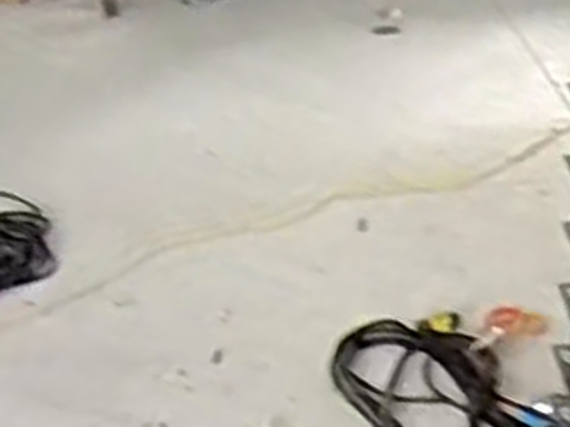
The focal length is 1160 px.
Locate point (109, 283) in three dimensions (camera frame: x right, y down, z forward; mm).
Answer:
(-330, 134, 2210)

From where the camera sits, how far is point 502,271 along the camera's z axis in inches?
84.11

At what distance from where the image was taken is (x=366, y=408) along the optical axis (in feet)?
5.854

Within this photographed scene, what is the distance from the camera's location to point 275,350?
1.954 m

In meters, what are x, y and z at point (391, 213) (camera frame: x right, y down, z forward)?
(0.215, 0.001, 2.338)

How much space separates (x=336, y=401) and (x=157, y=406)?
284mm

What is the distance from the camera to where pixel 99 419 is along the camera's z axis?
1819mm

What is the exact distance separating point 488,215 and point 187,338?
0.652m

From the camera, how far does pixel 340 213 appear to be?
2356 mm

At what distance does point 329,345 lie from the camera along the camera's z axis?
6.386 feet

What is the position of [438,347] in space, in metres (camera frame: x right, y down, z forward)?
(0.257, 0.224, 1.920)

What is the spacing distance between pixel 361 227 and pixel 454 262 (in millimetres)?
232

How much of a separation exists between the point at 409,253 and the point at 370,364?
1.324ft

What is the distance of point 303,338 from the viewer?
1.968 m

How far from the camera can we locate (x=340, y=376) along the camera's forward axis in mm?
1857

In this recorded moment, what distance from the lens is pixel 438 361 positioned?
1.883 metres
